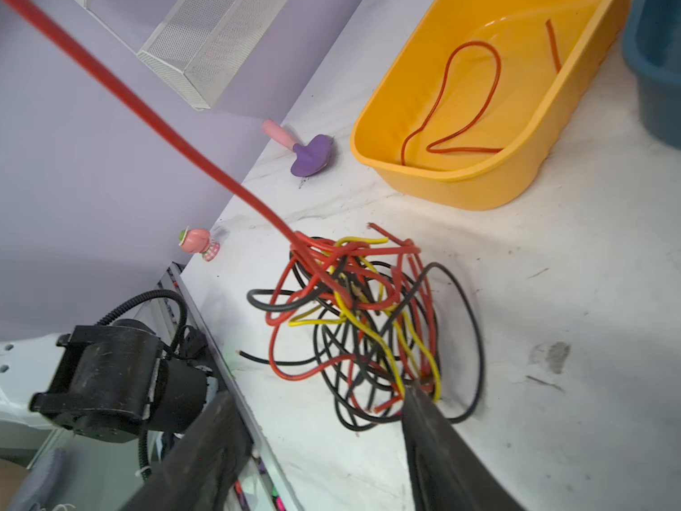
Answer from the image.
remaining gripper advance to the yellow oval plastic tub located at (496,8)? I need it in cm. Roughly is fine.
Roughly 33 centimetres ahead of the tips.
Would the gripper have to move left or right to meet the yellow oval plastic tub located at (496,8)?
Right, I think.
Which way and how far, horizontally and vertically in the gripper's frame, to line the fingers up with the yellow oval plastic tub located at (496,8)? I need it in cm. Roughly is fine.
Move 20 centimetres right and 14 centimetres up.
